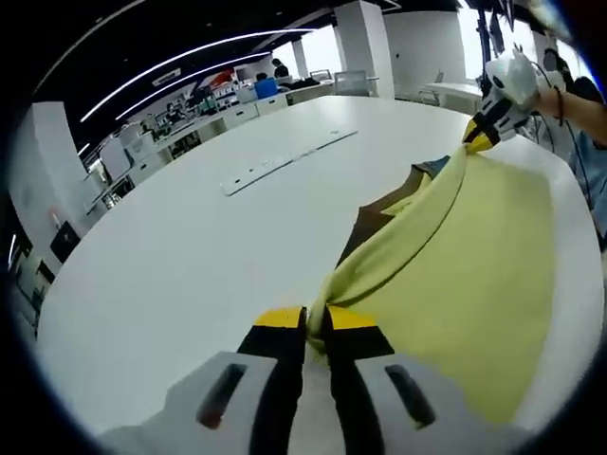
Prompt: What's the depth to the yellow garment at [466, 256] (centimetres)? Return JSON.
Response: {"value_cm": 12.7}

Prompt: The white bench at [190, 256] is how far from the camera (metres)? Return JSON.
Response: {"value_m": 0.205}

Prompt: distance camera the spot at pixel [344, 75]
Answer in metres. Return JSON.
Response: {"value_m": 2.256}

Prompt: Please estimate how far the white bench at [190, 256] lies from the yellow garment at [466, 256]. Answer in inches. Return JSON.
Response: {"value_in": 11.1}

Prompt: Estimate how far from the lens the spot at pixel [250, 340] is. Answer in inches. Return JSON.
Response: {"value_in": 2.9}

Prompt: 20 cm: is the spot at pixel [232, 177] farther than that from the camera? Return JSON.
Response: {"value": true}

